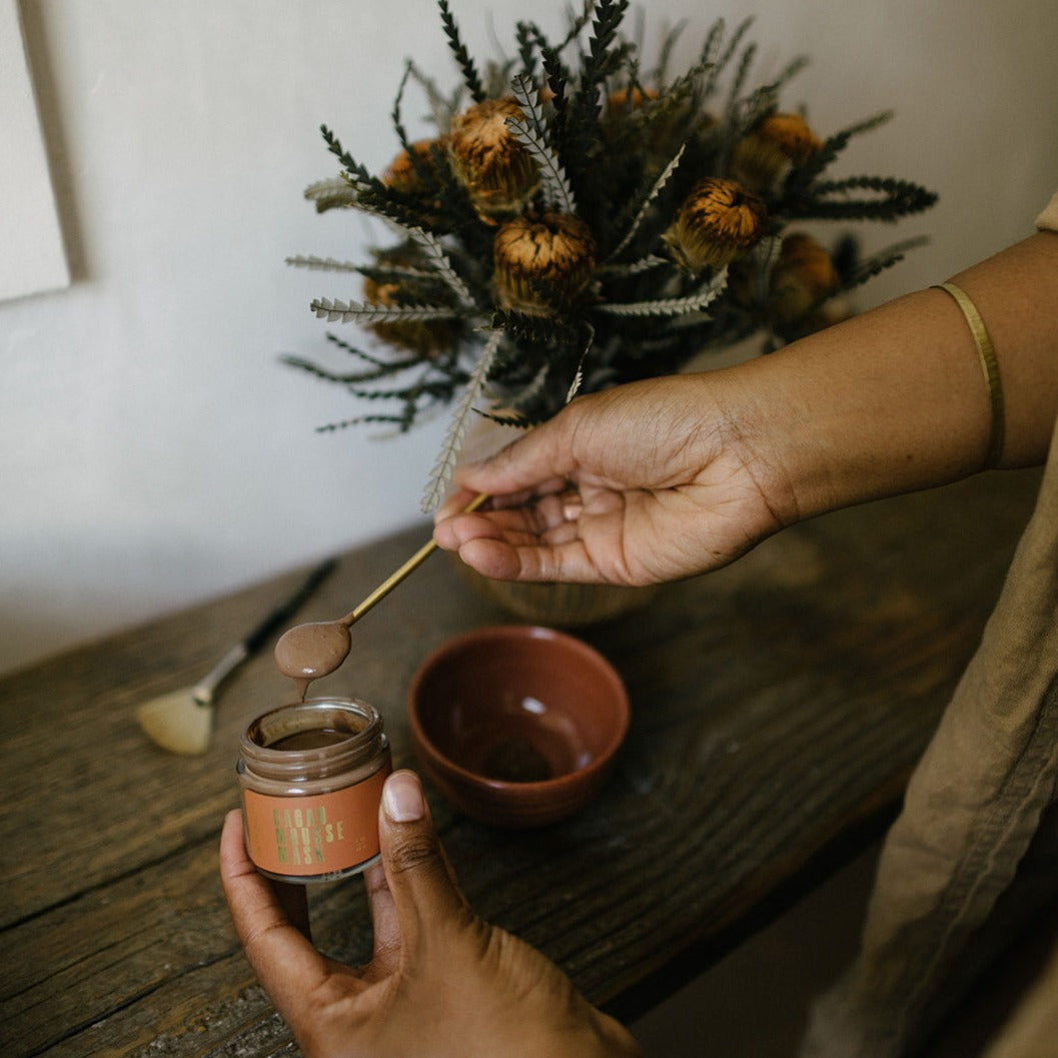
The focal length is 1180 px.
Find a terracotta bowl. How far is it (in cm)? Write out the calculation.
Position in the image: (516, 723)
Endpoints: (408, 712), (625, 734)
Size in pixels = √((625 − 408)² + (734 − 712)²) = 218 px
True size ≈ 10.0 cm
Depth = focal length × true size ÷ size in pixels = 1180 × 10.0 ÷ 218 = 54.1 cm
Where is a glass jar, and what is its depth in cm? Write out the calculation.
Position in the image: (313, 790)
Endpoints: (298, 880), (328, 699)
Size in pixels = √((328 − 298)² + (880 − 699)²) = 183 px
True size ≈ 6.7 cm
Depth = focal length × true size ÷ size in pixels = 1180 × 6.7 ÷ 183 = 43.2 cm
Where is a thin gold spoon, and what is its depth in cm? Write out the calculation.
Position in the image: (334, 635)
Endpoints: (285, 675), (486, 497)
Size in pixels = √((486 − 285)² + (675 − 497)²) = 268 px
True size ≈ 10.3 cm
Depth = focal length × true size ÷ size in pixels = 1180 × 10.3 ÷ 268 = 45.4 cm
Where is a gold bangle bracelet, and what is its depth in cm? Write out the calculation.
Position in the image: (986, 369)
Endpoints: (952, 282), (997, 464)
Size in pixels = √((997 − 952)² + (464 − 282)²) = 187 px
True size ≈ 7.3 cm
Depth = focal length × true size ÷ size in pixels = 1180 × 7.3 ÷ 187 = 46.1 cm
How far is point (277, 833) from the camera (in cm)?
42.5
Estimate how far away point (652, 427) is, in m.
0.494
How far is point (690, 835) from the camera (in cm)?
52.5
